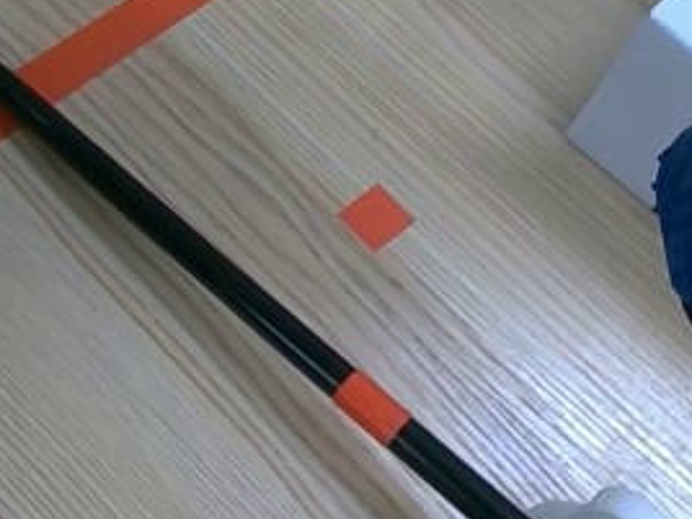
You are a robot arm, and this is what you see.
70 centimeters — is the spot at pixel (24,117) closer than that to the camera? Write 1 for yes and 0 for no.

1

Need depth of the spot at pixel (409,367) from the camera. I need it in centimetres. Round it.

about 33 centimeters

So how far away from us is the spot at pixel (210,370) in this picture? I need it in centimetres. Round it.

about 32 centimeters

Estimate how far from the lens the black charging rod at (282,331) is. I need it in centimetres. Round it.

about 31 centimeters

